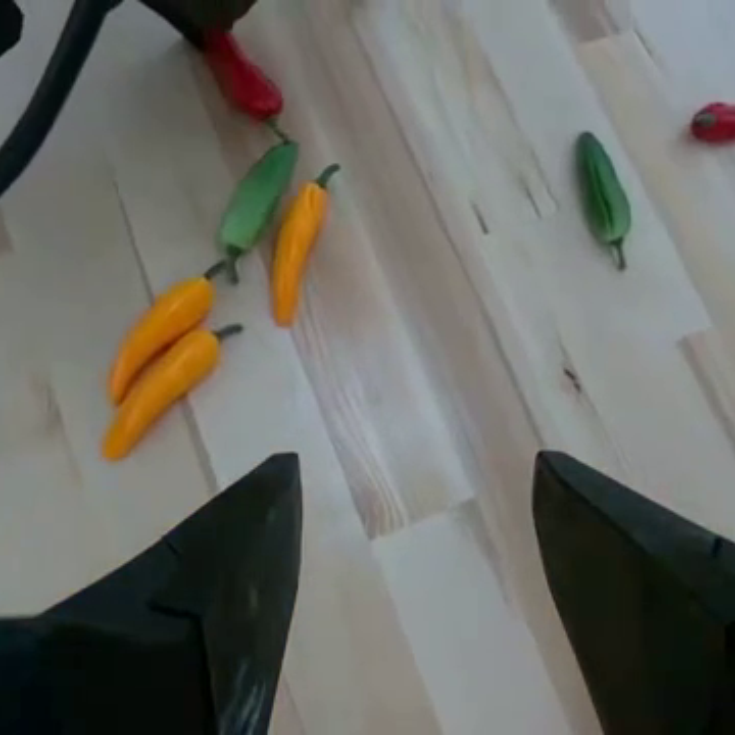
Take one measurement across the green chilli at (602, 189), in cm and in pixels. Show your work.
Real span ≈ 6.3 cm
Edge pixels: (586, 132), (625, 268)
Span in the image = √((625 − 586)² + (268 − 132)²) = 141 px
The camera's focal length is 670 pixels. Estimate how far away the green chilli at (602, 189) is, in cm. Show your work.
Distance from the camera = focal length × real span ÷ span in the image = 670 × 6.3 ÷ 141 = 29.9 cm
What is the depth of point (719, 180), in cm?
30.5
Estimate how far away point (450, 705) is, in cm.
22.8
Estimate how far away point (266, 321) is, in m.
0.25
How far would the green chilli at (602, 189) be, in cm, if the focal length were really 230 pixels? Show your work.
Distance from the camera = focal length × real span ÷ span in the image = 230 × 6.3 ÷ 141 = 10.3 cm
